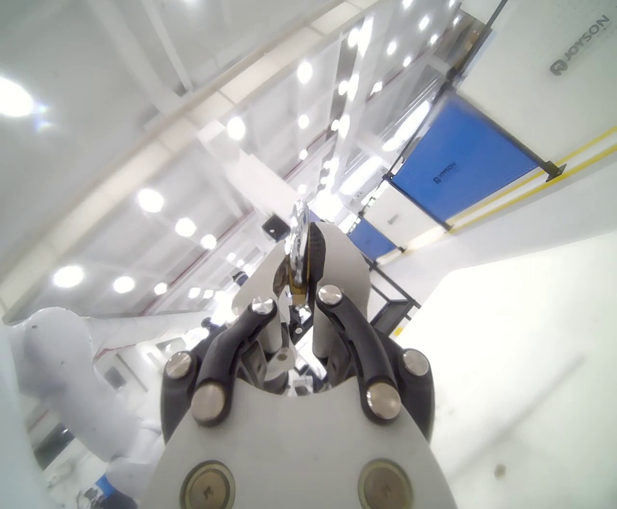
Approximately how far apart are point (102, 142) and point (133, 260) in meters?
2.366

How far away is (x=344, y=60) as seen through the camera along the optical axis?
478.2 centimetres

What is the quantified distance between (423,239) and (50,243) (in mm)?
5388

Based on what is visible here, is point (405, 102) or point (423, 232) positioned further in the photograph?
point (405, 102)

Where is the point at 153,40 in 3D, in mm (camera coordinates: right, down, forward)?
(-1809, -2451, 2578)

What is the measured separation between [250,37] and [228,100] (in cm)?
98.2

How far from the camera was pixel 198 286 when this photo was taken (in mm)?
6473

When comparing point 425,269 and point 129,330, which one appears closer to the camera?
point 425,269

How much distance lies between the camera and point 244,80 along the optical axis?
140.94 inches

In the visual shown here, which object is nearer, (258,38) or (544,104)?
(544,104)

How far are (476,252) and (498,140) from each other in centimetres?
97.0

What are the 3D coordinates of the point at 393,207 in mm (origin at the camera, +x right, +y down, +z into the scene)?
(1349, -554, 3482)

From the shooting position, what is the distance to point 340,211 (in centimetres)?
675.7

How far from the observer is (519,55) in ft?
4.462

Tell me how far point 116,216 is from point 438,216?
191.12 inches

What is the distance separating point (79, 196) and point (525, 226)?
200.78 inches

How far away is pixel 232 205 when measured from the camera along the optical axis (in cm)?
556.5

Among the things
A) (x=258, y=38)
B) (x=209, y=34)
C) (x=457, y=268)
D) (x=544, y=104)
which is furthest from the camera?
(x=258, y=38)

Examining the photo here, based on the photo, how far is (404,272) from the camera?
3.367m

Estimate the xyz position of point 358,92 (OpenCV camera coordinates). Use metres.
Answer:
(1.245, -3.513, 5.221)

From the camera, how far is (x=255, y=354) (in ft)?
0.270

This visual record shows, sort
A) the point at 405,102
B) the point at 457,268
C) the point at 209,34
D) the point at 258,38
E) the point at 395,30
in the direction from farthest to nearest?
the point at 405,102
the point at 395,30
the point at 258,38
the point at 209,34
the point at 457,268

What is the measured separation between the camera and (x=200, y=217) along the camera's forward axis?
5128 mm
